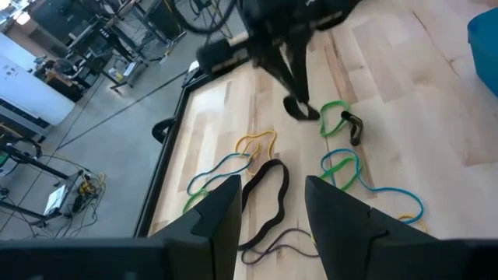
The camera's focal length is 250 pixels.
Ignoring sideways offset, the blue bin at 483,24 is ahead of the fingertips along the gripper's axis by 201 mm.
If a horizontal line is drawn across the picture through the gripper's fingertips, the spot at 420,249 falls below it.
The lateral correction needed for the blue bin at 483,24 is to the right.
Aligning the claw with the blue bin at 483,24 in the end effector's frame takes 239 mm to the right and 83 mm up.
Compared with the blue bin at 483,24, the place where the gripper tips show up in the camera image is lower.
